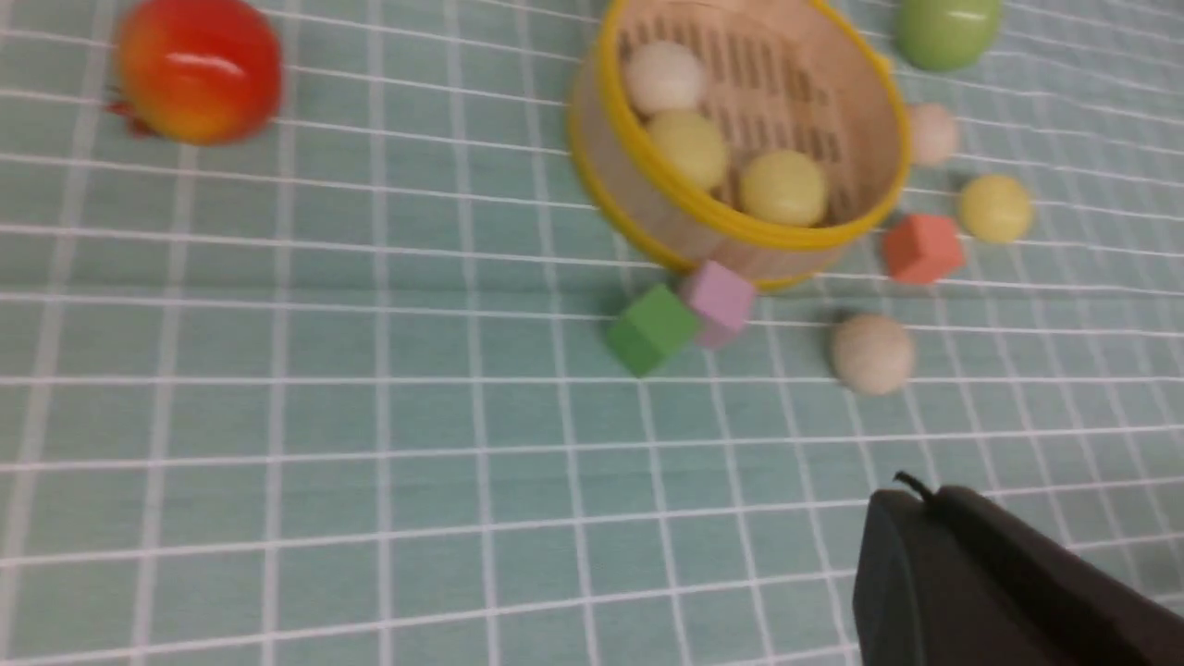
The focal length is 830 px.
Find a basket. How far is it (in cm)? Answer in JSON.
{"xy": [803, 95], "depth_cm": 59.3}
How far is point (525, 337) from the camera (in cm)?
46.5
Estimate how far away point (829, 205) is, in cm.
55.4
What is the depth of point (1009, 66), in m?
0.747
